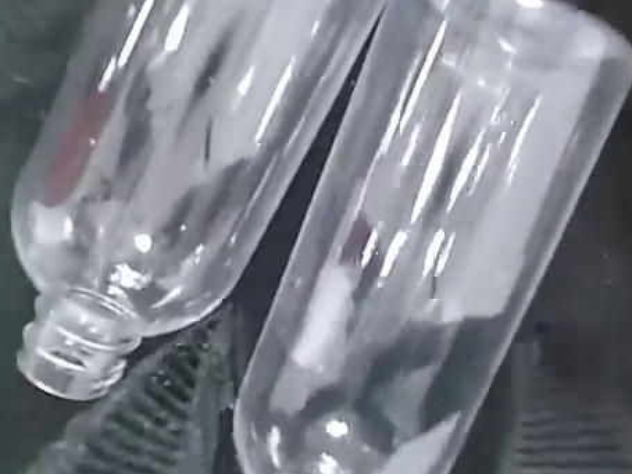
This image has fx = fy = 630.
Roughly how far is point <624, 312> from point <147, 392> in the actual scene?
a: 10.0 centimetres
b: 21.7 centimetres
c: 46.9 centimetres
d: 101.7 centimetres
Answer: a
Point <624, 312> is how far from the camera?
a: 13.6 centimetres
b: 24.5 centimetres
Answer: a
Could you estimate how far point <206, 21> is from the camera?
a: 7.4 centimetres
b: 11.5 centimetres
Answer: b
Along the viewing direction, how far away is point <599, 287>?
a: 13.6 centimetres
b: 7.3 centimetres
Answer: a
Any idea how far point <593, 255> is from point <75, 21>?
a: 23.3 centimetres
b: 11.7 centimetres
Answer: b
